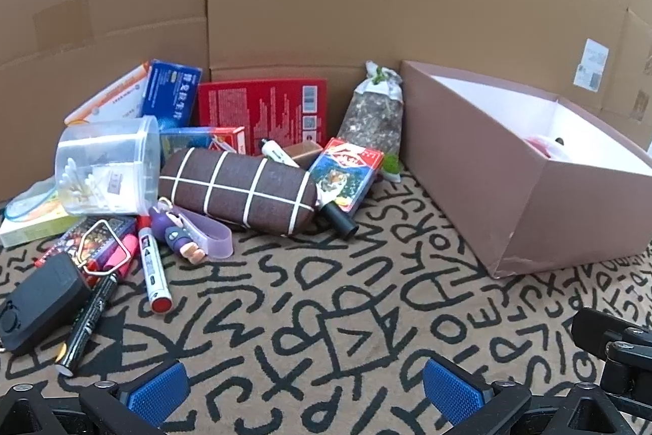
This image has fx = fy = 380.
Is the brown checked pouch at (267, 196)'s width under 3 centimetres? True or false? False
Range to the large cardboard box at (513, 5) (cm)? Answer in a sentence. Seen from the camera, the large cardboard box at (513, 5) lies at a depth of 35.4 centimetres.
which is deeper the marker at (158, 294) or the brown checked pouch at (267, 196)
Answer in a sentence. Between the marker at (158, 294) and the brown checked pouch at (267, 196), the greater distance from the camera belongs to the brown checked pouch.
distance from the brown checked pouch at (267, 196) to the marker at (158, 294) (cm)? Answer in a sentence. A straight line from the brown checked pouch at (267, 196) to the marker at (158, 294) would be 12.0 centimetres long.
